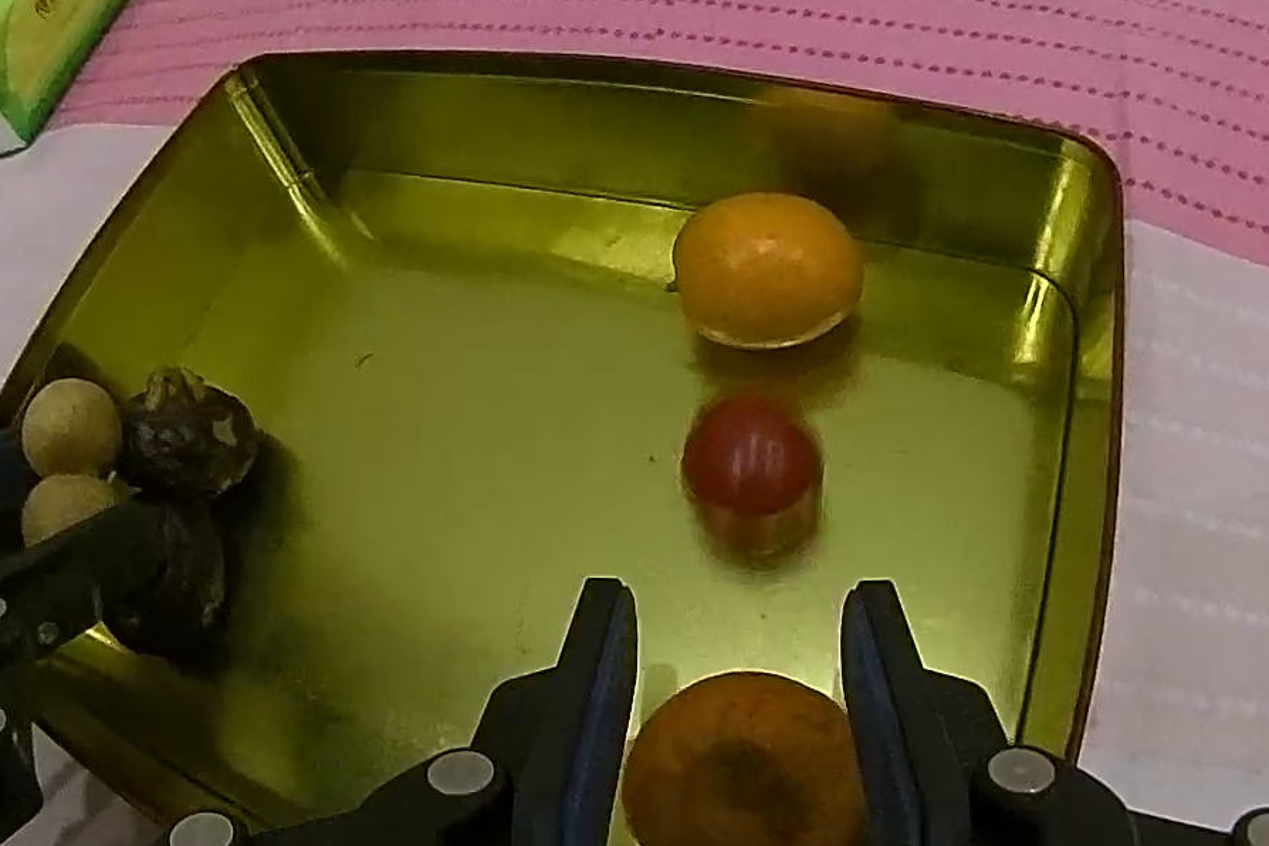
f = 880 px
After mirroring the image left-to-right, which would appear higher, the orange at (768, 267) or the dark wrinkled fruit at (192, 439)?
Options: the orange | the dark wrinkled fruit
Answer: the orange
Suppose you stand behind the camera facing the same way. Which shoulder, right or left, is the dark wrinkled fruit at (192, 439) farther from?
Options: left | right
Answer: right
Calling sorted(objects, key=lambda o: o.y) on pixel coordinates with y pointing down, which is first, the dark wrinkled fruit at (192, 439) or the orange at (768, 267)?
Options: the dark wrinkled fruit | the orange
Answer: the orange
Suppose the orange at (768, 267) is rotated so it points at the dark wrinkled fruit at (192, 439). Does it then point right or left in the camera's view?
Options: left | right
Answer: left
